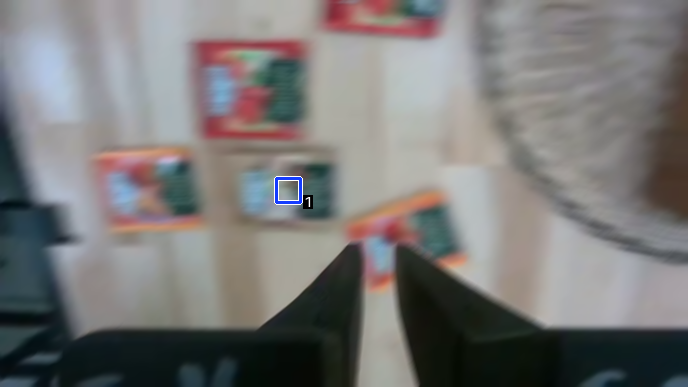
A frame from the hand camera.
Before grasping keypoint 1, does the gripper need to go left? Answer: Yes
